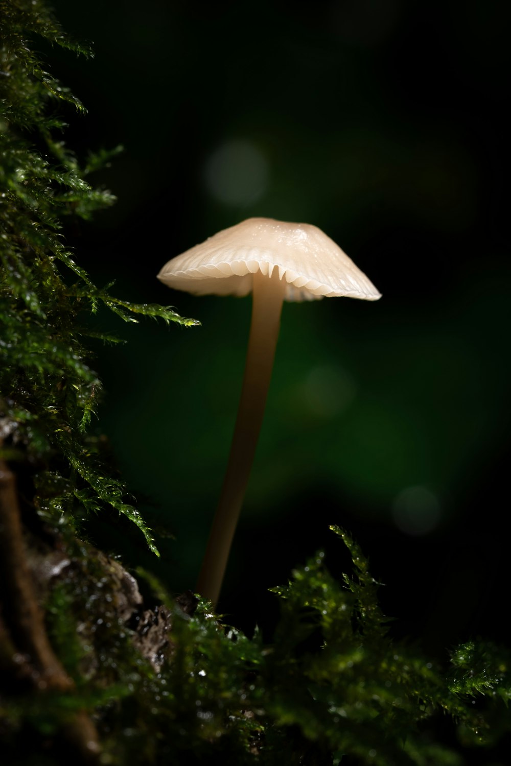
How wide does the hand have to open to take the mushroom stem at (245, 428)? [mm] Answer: 3 mm
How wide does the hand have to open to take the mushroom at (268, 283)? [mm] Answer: 25 mm
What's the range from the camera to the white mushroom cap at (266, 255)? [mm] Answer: 79 mm
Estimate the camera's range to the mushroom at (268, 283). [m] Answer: 0.089 m
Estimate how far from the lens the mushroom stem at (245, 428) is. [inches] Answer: 3.4 in
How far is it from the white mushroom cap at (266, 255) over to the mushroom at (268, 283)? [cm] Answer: 1.0 cm
